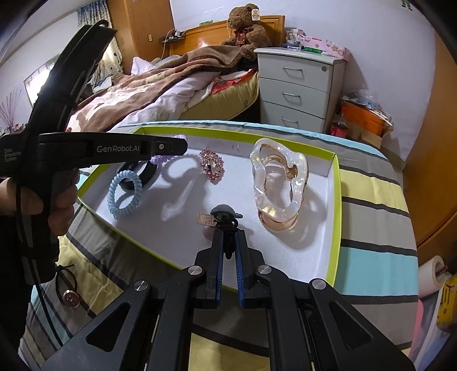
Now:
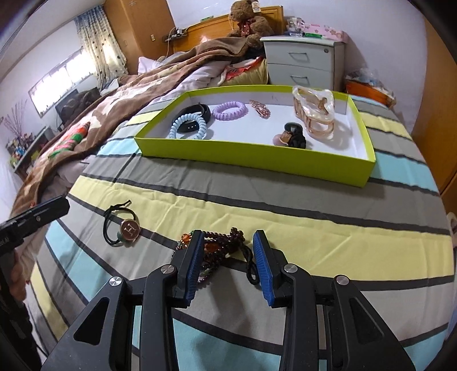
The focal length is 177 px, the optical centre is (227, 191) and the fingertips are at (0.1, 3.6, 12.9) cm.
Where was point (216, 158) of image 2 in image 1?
[141, 246]
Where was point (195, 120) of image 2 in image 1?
[132, 180]
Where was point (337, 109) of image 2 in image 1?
[316, 170]
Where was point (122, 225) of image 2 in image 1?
[64, 295]
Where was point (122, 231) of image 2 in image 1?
[66, 300]
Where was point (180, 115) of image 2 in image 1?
[119, 171]
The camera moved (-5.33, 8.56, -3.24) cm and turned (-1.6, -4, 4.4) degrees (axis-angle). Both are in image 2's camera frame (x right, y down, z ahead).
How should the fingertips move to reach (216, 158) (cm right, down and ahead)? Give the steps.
Same point in image 1: (141, 246)
Lens distortion: too large to triangulate
Estimated depth: about 17.9 cm
Right of the camera = (x - centre x) * depth / focal length = (216 - 227) * 17.9 / 177 = -1.1 cm
Down from the camera = (y - centre y) * depth / focal length = (158 - 191) * 17.9 / 177 = -3.3 cm
Offset = (right, down, depth) - fingertips = (-1.1, -3.3, 17.9) - (0.1, 3.6, 12.9) = (-1.2, -6.9, 5.0) cm
Between the fingers? no
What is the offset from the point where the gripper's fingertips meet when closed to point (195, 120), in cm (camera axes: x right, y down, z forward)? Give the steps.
Same point in image 1: (132, 180)
Lens distortion: too large to triangulate
Estimated depth: about 21.9 cm
Right of the camera: about -4.2 cm
Down from the camera: about -9.5 cm
Offset = (right, down, depth) - fingertips = (-4.2, -9.5, 21.9) - (0.1, 3.6, 12.9) = (-4.3, -13.1, 9.0) cm
Between the fingers? no
